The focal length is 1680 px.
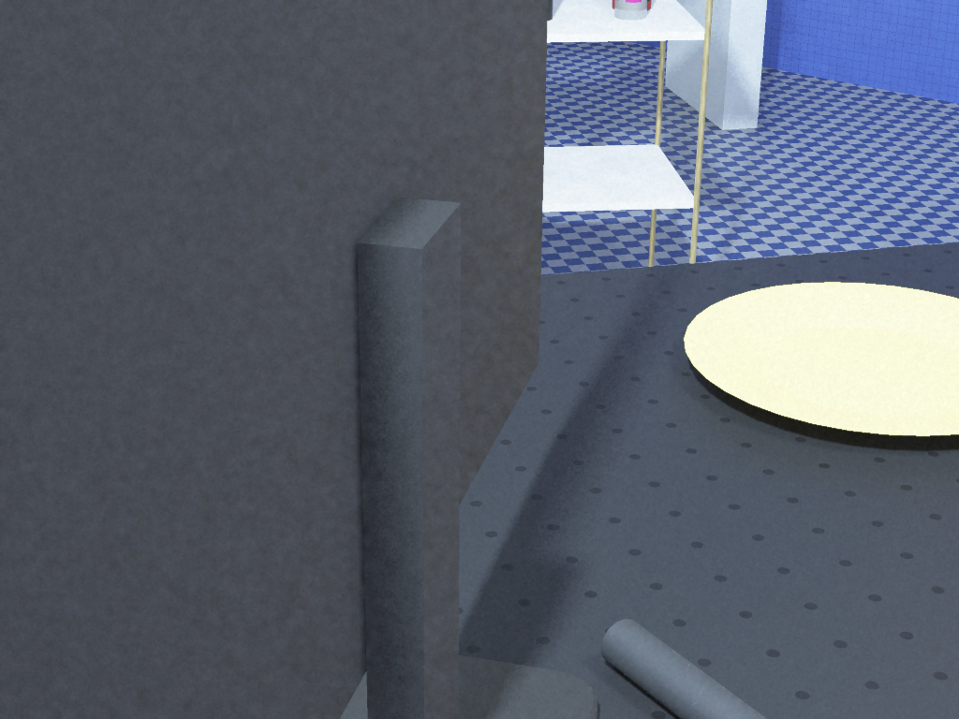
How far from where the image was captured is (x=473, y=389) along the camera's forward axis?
33.19 inches

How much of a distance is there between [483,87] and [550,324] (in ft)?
1.629

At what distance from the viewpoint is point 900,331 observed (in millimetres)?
1260

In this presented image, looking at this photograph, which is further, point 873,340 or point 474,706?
point 873,340

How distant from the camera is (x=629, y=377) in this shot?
1190mm

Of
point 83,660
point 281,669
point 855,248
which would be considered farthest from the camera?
point 855,248

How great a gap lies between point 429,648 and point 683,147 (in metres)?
3.404

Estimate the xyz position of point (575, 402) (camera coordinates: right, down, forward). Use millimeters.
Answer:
(66, 29, 1153)

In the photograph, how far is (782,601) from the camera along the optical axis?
3.030 ft

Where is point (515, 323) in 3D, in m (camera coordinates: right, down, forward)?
(0.020, -0.020, 0.924)

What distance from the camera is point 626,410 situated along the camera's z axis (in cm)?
114.2

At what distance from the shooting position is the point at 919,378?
1.184 metres

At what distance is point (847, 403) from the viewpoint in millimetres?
1145

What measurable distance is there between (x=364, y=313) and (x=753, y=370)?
1.965 ft

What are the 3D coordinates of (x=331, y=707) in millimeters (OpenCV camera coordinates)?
(-58, 138, 667)

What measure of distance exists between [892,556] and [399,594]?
392 mm

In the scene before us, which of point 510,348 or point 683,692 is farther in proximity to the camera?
point 510,348

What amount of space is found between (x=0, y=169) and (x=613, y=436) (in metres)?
0.763

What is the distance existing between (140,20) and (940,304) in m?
0.955

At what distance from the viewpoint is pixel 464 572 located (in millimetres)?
948

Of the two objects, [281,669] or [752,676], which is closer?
[281,669]

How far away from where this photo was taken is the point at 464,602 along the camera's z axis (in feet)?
3.017

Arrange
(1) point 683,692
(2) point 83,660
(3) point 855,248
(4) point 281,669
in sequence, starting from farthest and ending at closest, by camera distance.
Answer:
(3) point 855,248
(1) point 683,692
(4) point 281,669
(2) point 83,660
